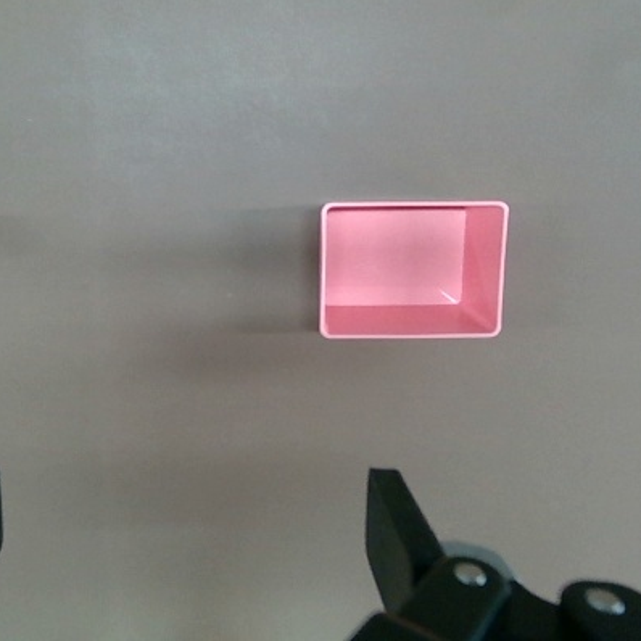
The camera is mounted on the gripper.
Input: In the real world, how wide is the pink bin @ 411,269?
Output: 15.0 cm
Input: Distance of the pink bin @ 411,269 from the lens?
Output: 55.5 cm
